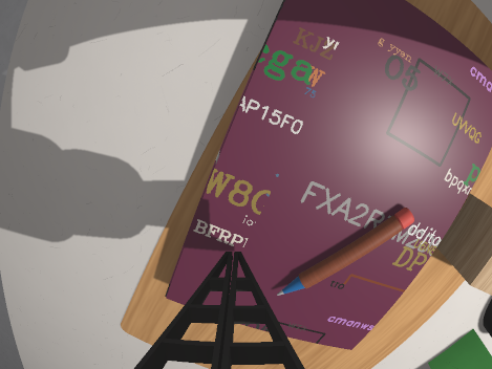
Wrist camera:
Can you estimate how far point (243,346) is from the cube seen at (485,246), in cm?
Straight line: 15 centimeters.
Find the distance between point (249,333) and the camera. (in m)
About 0.20 meters.
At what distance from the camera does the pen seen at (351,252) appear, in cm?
About 14 centimeters.
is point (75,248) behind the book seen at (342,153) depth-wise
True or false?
true
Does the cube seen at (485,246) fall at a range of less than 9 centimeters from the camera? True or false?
false
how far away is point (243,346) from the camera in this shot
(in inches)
3 inches or so.
